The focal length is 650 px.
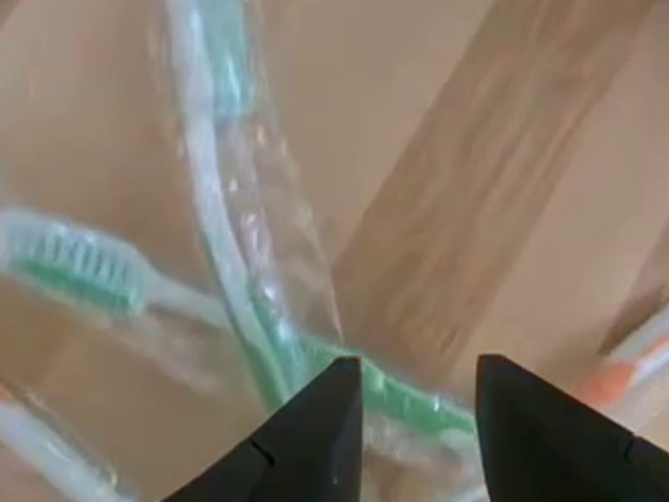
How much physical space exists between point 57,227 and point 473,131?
10.8 centimetres

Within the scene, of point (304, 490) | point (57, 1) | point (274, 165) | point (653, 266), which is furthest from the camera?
point (653, 266)

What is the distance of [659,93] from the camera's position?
0.667 feet

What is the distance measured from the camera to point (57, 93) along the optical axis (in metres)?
0.139

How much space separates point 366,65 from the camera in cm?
16.5

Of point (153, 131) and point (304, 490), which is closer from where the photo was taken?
point (304, 490)

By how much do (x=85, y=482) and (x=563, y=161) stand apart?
15.3 centimetres

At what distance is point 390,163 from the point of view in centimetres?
17.0

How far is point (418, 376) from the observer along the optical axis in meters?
0.178

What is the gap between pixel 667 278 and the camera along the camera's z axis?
0.693 ft

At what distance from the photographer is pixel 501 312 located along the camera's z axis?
0.612 ft

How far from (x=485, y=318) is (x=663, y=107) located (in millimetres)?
93

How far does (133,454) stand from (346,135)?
91mm

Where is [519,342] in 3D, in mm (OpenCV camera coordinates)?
(55, 27, 190)

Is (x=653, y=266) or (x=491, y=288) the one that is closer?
(x=491, y=288)

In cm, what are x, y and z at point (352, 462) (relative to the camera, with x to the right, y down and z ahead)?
(0.2, 2.8, 8.5)

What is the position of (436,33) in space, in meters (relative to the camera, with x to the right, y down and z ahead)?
(0.027, -0.058, 0.172)

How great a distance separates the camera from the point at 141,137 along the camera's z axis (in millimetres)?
146

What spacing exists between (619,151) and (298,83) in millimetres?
106

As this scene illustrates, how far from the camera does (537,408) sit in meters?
0.081

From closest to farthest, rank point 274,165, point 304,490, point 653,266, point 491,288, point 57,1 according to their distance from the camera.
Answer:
point 304,490 → point 57,1 → point 274,165 → point 491,288 → point 653,266

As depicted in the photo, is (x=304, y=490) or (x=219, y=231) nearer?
(x=304, y=490)
